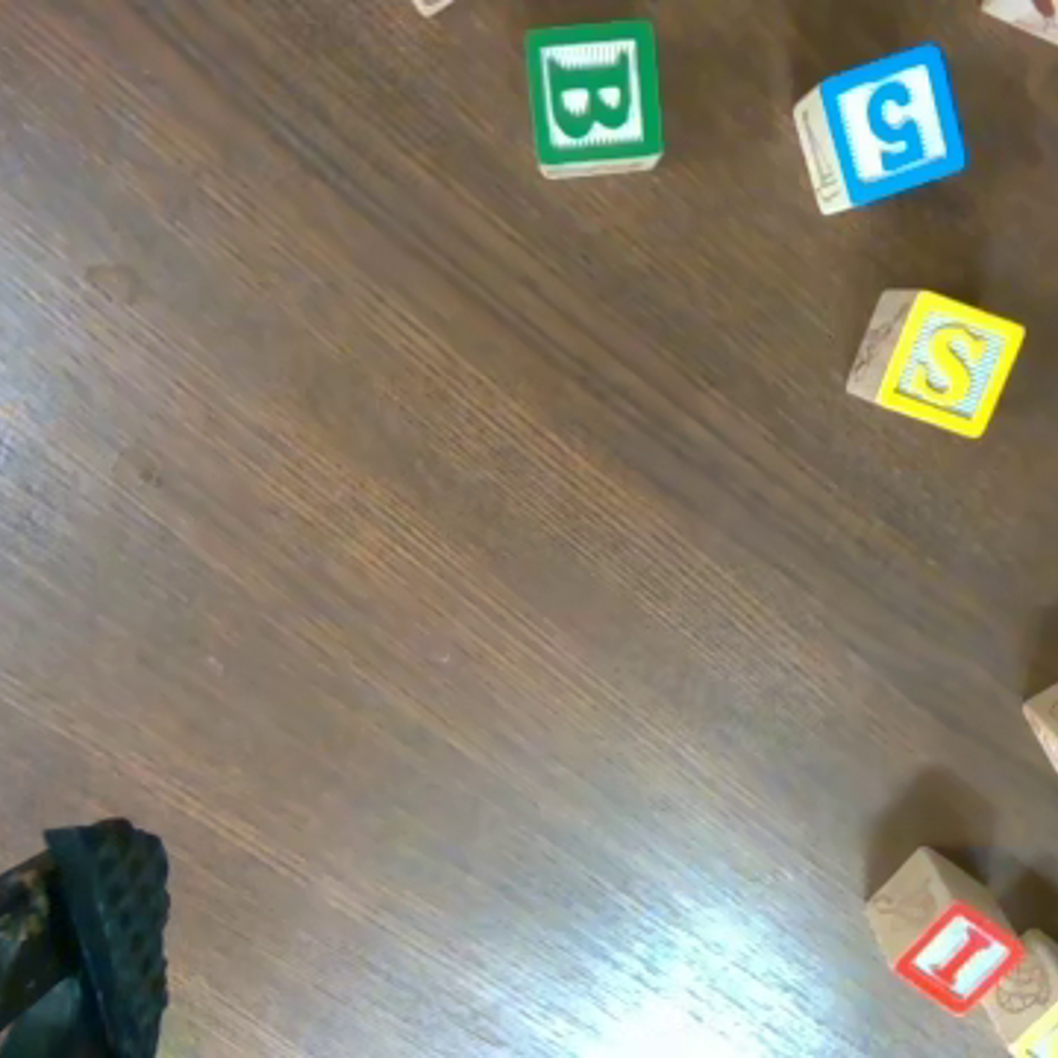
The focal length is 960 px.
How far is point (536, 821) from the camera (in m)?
0.30
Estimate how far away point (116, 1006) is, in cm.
8.4
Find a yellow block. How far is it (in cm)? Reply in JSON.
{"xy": [959, 348], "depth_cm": 24.0}
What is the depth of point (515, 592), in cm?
28.2
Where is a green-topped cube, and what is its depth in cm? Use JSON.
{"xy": [592, 60], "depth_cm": 22.0}
